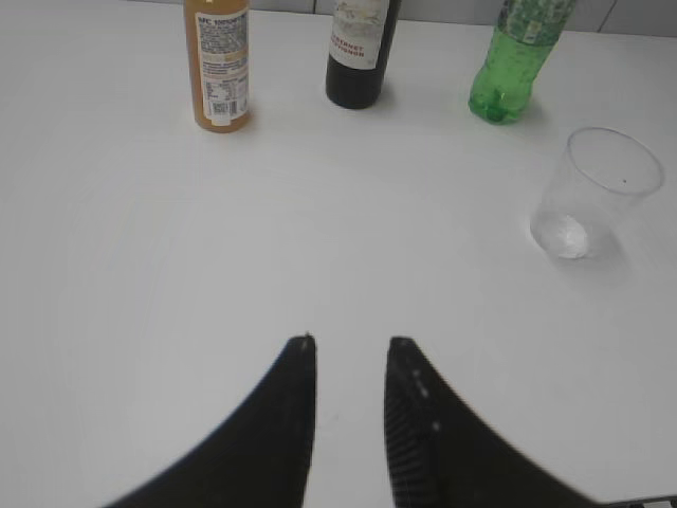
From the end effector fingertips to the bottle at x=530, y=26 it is 0.449 m.
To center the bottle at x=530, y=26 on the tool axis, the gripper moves 0.168 m right and 0.079 m up.
